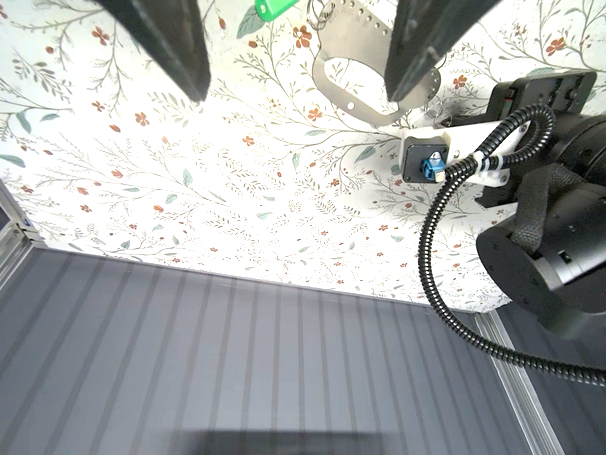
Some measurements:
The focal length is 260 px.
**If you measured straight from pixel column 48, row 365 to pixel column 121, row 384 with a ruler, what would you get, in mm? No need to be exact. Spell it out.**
One hundred twenty millimetres.

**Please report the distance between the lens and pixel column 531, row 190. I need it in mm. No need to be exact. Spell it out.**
One hundred seventy millimetres.

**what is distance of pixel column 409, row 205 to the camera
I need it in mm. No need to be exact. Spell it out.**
Four hundred thirty-three millimetres.

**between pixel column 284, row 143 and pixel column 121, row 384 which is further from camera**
Pixel column 121, row 384.

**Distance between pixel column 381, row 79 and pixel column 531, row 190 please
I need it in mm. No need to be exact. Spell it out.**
One hundred eighty-five millimetres.

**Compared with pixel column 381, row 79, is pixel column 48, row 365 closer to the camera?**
No.

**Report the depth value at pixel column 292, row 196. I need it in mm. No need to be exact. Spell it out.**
Four hundred seven millimetres.

